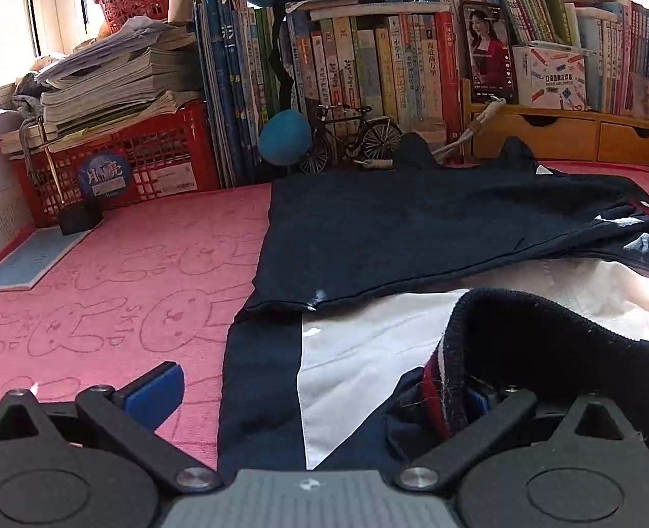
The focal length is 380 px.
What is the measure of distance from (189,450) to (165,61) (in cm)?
45.8

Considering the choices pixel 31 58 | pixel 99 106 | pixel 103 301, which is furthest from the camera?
pixel 31 58

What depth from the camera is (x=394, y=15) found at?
45.4 cm

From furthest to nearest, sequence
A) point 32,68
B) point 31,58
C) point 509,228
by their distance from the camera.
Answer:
point 31,58
point 32,68
point 509,228

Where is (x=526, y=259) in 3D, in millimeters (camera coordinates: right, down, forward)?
(146, -4, 245)

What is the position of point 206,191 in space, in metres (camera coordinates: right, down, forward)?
(-0.171, -0.107, 0.523)

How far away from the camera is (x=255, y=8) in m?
0.44

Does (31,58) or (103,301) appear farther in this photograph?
(31,58)

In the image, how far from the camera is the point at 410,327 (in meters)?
0.22

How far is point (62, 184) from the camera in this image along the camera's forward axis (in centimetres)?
51.0

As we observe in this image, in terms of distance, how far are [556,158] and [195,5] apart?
578mm

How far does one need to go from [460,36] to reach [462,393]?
559 millimetres

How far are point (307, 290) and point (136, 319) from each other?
15.2 centimetres

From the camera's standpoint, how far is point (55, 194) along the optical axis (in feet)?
1.69

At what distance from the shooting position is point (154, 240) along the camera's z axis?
0.41 meters

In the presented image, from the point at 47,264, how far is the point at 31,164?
22.3 centimetres

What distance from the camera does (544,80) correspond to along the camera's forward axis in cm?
44.6

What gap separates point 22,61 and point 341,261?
2.620 ft

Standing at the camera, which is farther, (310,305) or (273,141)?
(273,141)

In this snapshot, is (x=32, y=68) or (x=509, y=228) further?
(x=32, y=68)

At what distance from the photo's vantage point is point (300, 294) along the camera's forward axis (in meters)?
0.24

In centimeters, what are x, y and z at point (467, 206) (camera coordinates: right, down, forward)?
(12.8, -5.2, 31.7)

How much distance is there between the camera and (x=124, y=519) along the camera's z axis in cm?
4.2
